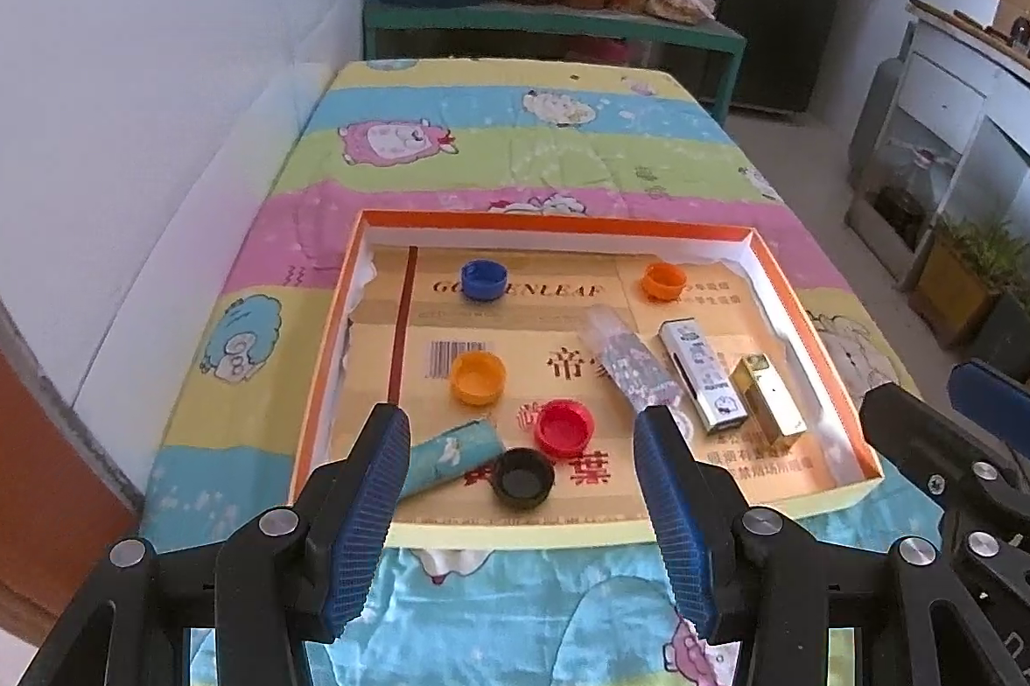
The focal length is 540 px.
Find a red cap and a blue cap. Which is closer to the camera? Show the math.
Red cap: at (562, 421), depth ≈ 28.6 cm
Blue cap: at (484, 279), depth ≈ 36.8 cm
Comparison: 28.6 < 36.8
Answer: red cap
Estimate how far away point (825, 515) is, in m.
0.252
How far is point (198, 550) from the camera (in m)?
0.070
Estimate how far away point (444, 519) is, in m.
0.240
